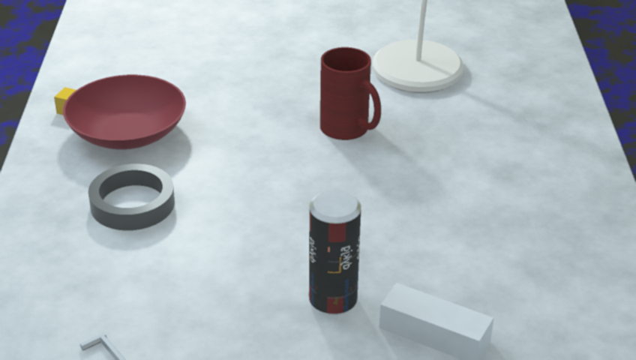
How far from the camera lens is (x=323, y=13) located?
174.6cm

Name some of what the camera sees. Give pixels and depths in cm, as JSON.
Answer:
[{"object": "bowl", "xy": [124, 110], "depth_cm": 150.7}]

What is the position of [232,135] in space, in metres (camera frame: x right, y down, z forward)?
(-0.114, -0.059, 1.471)

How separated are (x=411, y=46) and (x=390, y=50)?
3.3cm

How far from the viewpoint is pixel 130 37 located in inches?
66.09

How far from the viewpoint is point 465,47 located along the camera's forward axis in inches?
65.53

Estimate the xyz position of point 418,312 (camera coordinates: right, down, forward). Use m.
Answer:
(0.104, 0.137, 1.151)

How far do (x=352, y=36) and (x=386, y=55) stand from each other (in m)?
0.101

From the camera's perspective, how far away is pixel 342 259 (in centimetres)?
114.6

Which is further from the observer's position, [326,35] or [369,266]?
[326,35]

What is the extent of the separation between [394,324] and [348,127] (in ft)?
1.193

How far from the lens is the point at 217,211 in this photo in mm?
1340

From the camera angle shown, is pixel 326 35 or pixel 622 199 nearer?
pixel 622 199

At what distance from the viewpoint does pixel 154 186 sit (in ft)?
4.494

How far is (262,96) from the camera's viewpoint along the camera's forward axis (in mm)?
1549

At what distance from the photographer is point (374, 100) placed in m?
1.405

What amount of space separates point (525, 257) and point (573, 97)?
14.35 inches

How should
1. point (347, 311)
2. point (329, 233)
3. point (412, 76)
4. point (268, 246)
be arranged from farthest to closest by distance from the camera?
point (412, 76) → point (268, 246) → point (347, 311) → point (329, 233)
